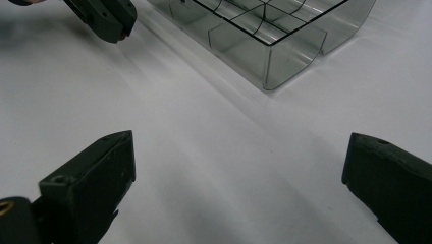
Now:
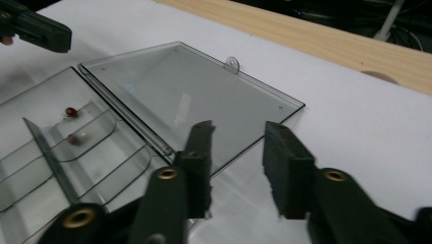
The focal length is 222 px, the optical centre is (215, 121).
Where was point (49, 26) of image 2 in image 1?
moved
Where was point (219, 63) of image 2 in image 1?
out of view
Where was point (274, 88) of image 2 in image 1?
out of view
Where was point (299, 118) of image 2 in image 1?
out of view
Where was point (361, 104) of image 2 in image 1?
out of view
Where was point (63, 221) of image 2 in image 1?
on the gripper
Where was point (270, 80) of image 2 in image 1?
out of view
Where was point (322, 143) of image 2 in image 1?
out of view
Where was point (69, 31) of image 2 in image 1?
moved
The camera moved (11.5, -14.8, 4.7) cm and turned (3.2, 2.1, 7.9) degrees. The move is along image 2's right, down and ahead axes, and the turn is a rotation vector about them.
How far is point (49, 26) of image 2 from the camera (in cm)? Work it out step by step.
In image 1: it moved, so can't triangulate
Estimated depth ≈ 21.7 cm
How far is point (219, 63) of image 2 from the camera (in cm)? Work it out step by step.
In image 1: out of view, so can't triangulate
Estimated depth ≈ 25.6 cm
